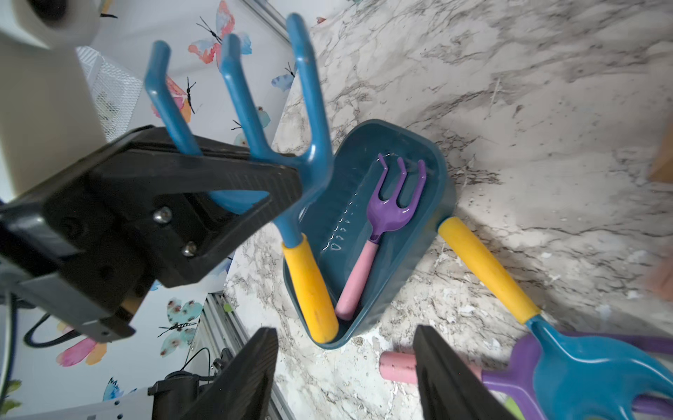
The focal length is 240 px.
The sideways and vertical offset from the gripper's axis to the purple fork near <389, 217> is 6cm right and 5cm down.
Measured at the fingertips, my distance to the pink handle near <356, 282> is 20cm.
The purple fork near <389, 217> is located 21cm from the end effector's fingertips.
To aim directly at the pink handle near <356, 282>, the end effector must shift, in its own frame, down.
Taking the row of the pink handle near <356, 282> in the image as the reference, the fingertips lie below it.
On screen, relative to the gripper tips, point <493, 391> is lower.
